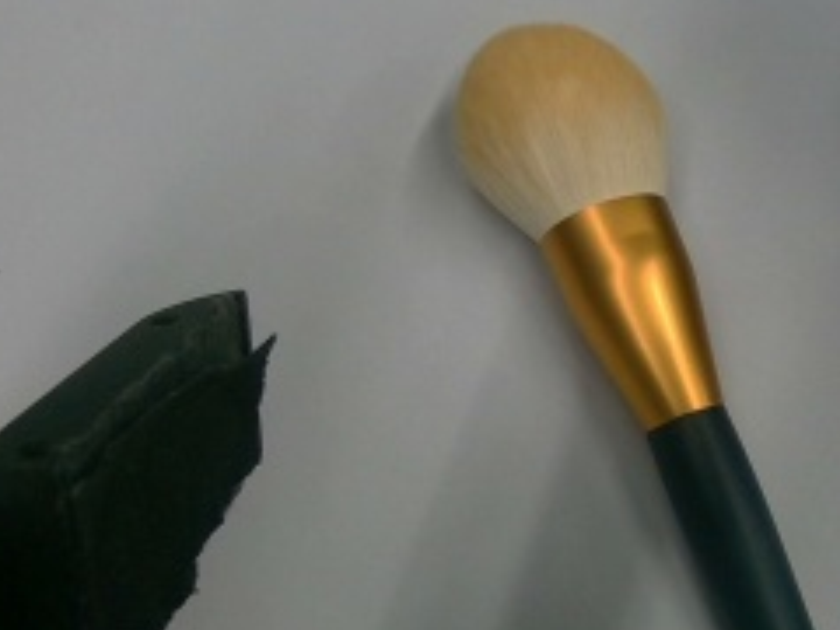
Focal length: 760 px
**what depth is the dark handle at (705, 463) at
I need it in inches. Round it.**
5 in

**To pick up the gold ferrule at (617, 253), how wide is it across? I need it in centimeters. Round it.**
2 cm

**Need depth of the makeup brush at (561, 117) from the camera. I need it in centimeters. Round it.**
15 cm

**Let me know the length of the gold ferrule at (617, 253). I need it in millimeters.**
44 mm

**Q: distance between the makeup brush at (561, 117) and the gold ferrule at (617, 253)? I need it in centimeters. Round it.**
3 cm

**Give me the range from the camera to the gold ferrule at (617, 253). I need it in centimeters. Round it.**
15 cm

